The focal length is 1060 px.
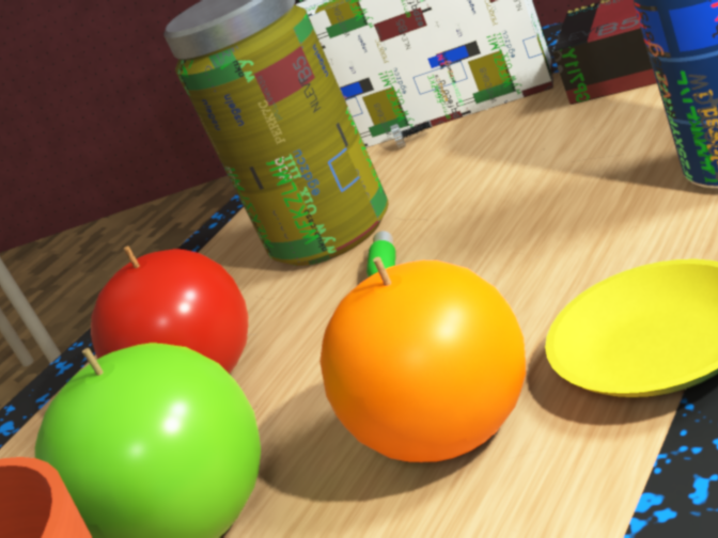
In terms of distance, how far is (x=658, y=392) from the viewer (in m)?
0.343

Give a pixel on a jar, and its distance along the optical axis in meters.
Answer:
(279, 126), 0.507 meters

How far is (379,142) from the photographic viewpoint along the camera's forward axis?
65.7 cm

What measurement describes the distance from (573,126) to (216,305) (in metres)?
0.228

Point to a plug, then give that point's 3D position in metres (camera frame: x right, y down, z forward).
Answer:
(380, 250), at (0.010, -0.009, 0.504)

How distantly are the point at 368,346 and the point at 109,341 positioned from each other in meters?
0.152

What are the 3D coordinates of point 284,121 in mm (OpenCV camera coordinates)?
(-35, -71, 507)

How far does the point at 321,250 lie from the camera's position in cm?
53.8

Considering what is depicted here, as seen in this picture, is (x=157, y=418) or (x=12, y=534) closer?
(x=12, y=534)

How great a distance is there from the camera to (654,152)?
0.509 meters

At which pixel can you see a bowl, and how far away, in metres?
[657,328], 0.385 metres

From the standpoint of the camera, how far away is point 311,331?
0.491 m

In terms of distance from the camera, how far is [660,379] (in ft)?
1.183

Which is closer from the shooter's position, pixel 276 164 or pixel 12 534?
pixel 12 534

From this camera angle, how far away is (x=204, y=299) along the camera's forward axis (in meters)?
0.451

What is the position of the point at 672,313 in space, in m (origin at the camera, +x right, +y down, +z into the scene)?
(0.113, 0.016, 0.389)

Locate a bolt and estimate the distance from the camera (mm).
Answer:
[407, 132], 634 mm

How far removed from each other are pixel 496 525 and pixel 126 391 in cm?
12.9

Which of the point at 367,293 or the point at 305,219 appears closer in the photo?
the point at 367,293

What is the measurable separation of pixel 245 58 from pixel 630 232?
7.49 inches

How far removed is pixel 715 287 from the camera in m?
0.384
